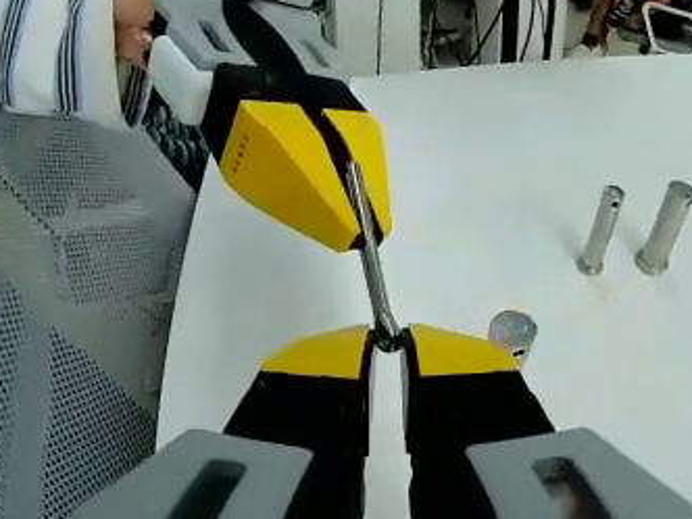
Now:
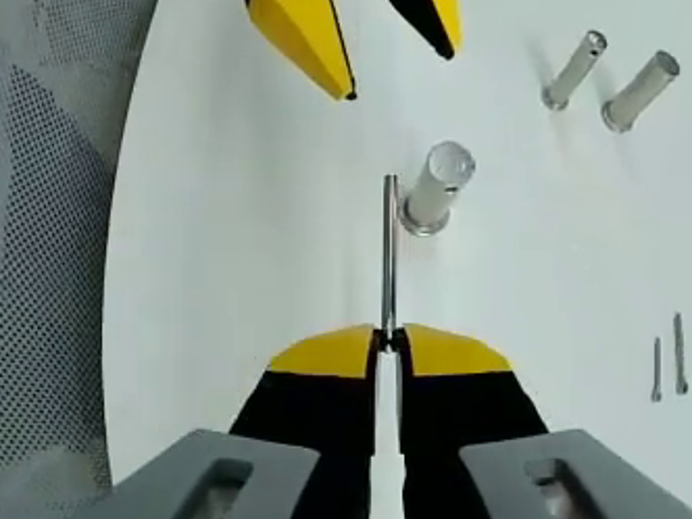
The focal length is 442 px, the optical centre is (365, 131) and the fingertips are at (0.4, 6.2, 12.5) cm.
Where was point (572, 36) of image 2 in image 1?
[589, 205]
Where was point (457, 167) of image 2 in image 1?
[520, 331]
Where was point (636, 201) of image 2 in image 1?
out of view
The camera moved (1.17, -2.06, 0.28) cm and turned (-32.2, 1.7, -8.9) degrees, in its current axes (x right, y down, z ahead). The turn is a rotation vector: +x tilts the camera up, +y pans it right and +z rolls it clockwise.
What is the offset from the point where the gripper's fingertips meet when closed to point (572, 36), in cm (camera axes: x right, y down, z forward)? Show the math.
In image 1: (589, 205)
Lens distortion: too large to triangulate
Depth by eye ~ 29.6 cm
Right of the camera ~ 15.2 cm
Down from the camera ~ -7.0 cm
Offset = (right, down, depth) - fingertips = (15.2, -7.0, 29.6) - (0.4, 6.2, 12.5) = (14.8, -13.2, 17.1) cm
Is that point where the fingertips would close? no
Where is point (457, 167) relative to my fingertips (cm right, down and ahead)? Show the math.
In image 1: (520, 331)
Lens distortion: too large to triangulate
Depth by eye ~ 16.7 cm
Right of the camera = (x - centre x) * depth / focal length = (457 - 365) * 16.7 / 442 = 3.5 cm
Down from the camera = (y - centre y) * depth / focal length = (167 - 131) * 16.7 / 442 = 1.4 cm
Offset = (right, down, depth) - fingertips = (3.5, 1.4, 16.7) - (0.4, 6.2, 12.5) = (3.1, -4.8, 4.2) cm
Is that point where the fingertips would close? no
